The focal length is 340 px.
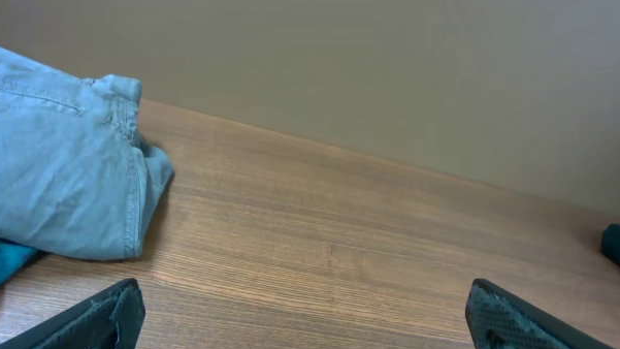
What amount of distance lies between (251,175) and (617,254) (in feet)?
1.931

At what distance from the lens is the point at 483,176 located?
2.188 feet

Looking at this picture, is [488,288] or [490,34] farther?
[490,34]

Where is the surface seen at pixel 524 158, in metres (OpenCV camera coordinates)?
(0.416, -0.031, 0.647)

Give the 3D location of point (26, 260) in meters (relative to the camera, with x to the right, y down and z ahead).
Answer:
(-0.224, 0.068, 0.259)

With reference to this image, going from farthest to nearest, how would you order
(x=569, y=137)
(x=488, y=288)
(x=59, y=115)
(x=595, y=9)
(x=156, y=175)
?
(x=569, y=137) > (x=595, y=9) > (x=156, y=175) > (x=59, y=115) > (x=488, y=288)

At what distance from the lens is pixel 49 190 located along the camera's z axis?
0.829 feet

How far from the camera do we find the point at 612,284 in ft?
1.575

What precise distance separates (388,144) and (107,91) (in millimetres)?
456

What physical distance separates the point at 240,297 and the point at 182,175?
0.198 metres

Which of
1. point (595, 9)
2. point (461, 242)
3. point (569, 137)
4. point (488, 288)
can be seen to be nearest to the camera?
point (488, 288)

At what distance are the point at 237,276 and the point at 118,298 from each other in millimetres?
238

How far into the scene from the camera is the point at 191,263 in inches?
12.11

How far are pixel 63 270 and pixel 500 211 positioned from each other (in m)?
0.623

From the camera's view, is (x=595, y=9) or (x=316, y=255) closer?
(x=316, y=255)

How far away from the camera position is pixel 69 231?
0.254 meters

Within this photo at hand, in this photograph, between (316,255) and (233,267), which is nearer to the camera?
(233,267)

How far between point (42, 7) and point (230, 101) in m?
0.309

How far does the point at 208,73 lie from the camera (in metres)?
0.561

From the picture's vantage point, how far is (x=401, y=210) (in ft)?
1.626

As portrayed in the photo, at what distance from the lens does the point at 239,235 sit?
14.07 inches

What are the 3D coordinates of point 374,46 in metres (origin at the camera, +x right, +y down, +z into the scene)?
(0.104, -0.204, 0.537)

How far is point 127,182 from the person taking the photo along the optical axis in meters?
0.298
